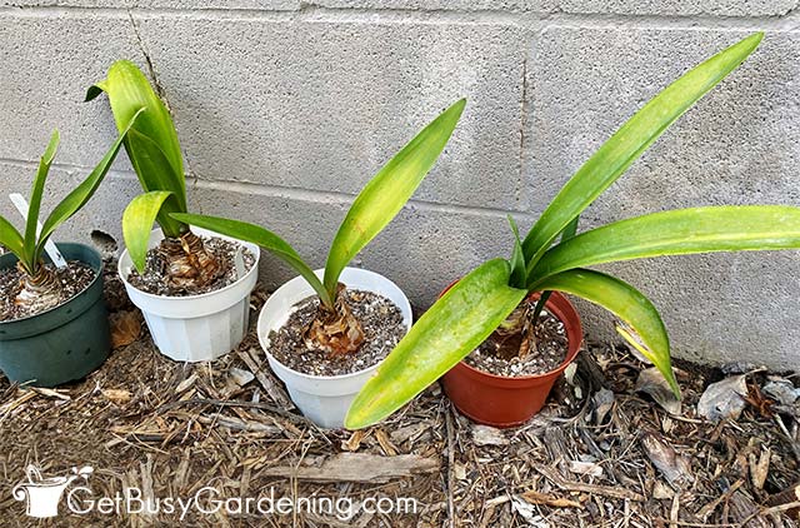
Prompt: Estimate how far from the lens the green leaf at pixel (630,145) is. Answer in centimeters.
Response: 73.7 cm

Prompt: Estimate how far from the lens the white plastic pot at pixel (318,387) is. Answer in centimeters.
Response: 86.8 cm

Prompt: Estimate how far from the lens the terracotta pot at pixel (511,390) is. Answer in centimeters.
Response: 86.6 cm

